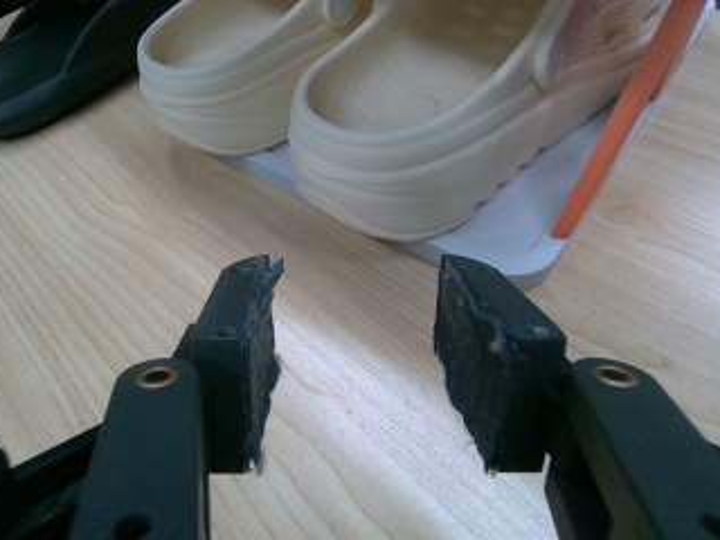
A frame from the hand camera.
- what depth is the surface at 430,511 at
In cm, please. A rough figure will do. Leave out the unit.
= 16
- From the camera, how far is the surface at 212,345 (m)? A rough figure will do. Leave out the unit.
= 0.07
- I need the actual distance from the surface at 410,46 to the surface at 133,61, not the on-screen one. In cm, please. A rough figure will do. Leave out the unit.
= 21
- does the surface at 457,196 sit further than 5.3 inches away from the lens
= Yes.
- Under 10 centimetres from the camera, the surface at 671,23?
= No.
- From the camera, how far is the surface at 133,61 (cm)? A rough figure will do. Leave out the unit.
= 33
